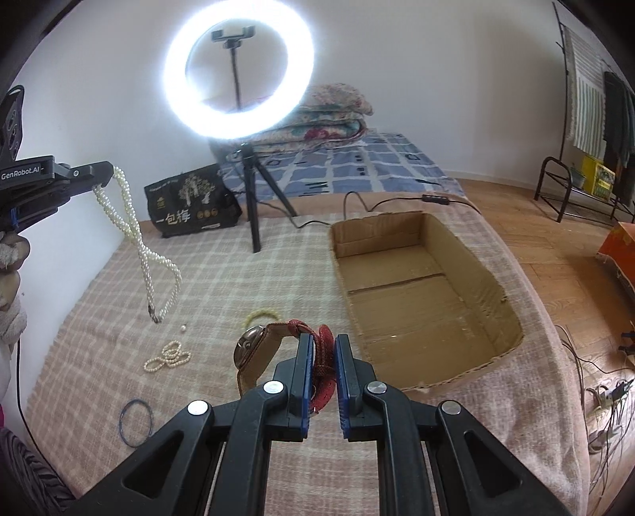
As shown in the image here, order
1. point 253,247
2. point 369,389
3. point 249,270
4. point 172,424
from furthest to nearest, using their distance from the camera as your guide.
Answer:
point 253,247 → point 249,270 → point 369,389 → point 172,424

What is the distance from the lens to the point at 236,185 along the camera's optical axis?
2.566ft

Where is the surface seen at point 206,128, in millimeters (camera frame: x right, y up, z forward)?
(-199, 259, 340)

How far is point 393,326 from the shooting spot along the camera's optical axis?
27.9cm

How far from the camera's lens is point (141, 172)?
60.7cm

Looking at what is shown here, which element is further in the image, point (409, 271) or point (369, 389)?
point (409, 271)

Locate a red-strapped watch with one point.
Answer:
(254, 345)

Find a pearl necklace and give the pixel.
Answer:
(153,258)

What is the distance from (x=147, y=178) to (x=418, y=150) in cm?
113.5

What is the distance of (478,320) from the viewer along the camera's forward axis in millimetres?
257

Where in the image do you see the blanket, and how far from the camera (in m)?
(238, 278), 0.385 m

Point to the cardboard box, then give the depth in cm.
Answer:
(417, 234), 38.1 cm

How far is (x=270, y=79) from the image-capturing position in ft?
3.767

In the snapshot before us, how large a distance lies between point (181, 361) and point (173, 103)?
16.72 inches

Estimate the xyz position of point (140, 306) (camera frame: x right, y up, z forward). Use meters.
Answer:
(-0.328, -0.056, 0.356)

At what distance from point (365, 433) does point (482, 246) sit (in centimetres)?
42.8

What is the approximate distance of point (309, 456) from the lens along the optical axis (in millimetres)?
183

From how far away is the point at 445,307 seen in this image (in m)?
0.287

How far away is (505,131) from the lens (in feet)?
3.748

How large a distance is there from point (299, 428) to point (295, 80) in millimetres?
400

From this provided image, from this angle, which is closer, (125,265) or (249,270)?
(249,270)
